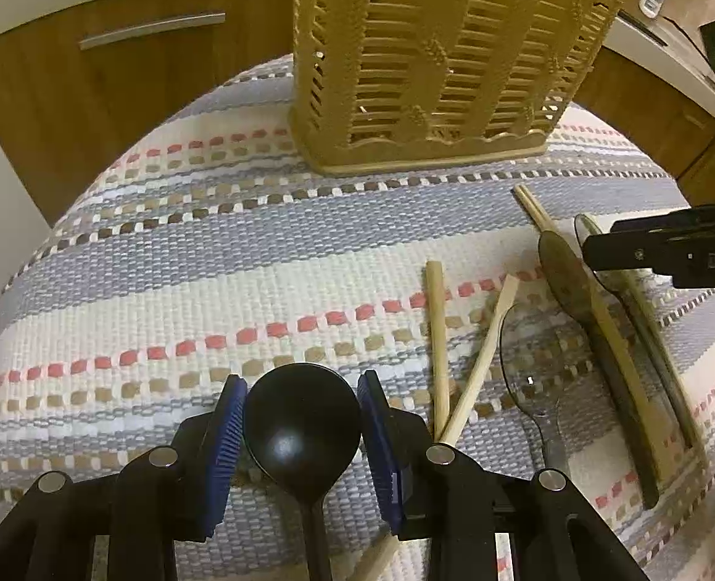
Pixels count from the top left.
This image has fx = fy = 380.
Length of the straight line joining the black spoon at <300, 426> and the darker spoon at <569, 284>?
0.16 metres
Camera distance of the striped woven mat at <194, 289>?
0.16 metres
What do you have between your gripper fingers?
A black spoon
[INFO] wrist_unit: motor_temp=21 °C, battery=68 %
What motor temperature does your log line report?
The log line reports a motor temperature of 21 °C.
Estimate the distance between the camera and the darker spoon at <569, 284>.
0.19 metres
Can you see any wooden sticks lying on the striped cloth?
Yes, there are wooden sticks lying on the cloth.
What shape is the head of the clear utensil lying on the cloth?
Oval
